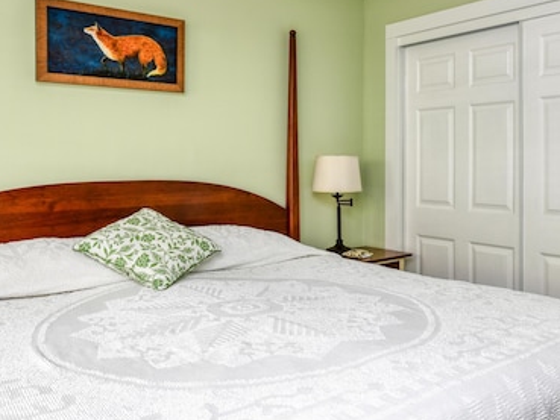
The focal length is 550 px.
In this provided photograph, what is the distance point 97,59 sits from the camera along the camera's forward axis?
271cm

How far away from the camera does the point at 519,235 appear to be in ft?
9.25

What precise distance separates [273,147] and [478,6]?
1421 millimetres

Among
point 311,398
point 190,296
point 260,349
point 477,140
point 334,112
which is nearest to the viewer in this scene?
point 311,398

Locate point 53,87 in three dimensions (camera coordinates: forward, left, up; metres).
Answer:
(2.64, 1.03, 0.57)

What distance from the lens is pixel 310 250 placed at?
110 inches

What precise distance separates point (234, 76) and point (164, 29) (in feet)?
1.50

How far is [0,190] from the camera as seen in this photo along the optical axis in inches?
99.1

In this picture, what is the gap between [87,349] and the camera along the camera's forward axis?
1.49 metres

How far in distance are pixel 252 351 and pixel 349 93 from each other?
2540 mm

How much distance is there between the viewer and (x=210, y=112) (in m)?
3.06

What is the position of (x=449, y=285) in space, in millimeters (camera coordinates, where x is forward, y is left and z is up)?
(2037, -649, -289)

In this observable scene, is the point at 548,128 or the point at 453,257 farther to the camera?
the point at 453,257

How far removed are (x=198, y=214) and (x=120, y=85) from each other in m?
0.75

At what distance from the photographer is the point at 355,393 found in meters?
1.14

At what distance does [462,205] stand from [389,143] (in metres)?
0.67

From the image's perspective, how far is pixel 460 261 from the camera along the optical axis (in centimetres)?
317

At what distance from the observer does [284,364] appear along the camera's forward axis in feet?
4.30

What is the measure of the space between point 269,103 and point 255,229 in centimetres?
83

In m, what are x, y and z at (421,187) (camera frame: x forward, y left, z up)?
(3.40, -0.90, 0.15)

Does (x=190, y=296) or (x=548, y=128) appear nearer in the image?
(x=190, y=296)

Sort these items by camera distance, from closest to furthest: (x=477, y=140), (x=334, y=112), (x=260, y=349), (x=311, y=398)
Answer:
(x=311, y=398) < (x=260, y=349) < (x=477, y=140) < (x=334, y=112)

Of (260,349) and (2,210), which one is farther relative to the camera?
(2,210)
